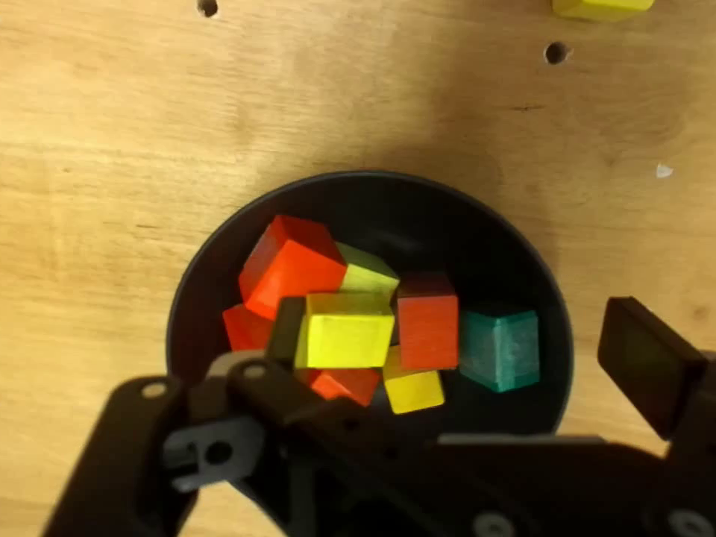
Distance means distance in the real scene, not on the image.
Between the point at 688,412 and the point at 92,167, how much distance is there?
27.7cm

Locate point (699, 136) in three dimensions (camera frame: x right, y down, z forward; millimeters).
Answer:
(159, -62, 254)

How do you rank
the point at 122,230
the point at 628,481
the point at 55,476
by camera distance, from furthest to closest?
the point at 55,476 > the point at 122,230 > the point at 628,481

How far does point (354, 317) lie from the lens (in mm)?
233

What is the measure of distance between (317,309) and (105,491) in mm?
153

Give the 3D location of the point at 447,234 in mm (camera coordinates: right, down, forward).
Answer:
(43, -16, 265)

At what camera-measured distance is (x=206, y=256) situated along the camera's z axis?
222 millimetres

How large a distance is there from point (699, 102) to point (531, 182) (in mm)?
81

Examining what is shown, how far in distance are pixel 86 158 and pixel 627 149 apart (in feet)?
0.867

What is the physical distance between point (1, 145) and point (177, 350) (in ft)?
0.482

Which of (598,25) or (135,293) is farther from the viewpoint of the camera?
(135,293)

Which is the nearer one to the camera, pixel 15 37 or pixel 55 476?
pixel 15 37

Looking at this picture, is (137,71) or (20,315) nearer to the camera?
(137,71)

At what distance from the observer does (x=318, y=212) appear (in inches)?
10.25

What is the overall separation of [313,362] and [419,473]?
162mm

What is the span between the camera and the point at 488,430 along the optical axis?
0.878ft

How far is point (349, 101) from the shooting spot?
26.0 cm

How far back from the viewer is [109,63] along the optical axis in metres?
0.262

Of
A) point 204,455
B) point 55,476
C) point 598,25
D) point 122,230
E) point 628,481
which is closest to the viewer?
point 628,481

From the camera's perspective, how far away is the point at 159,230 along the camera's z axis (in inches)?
11.26

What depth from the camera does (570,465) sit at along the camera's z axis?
89mm

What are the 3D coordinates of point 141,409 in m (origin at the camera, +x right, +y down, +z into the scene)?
(-0.039, 0.026, 0.099)

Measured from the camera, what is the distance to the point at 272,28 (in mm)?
252
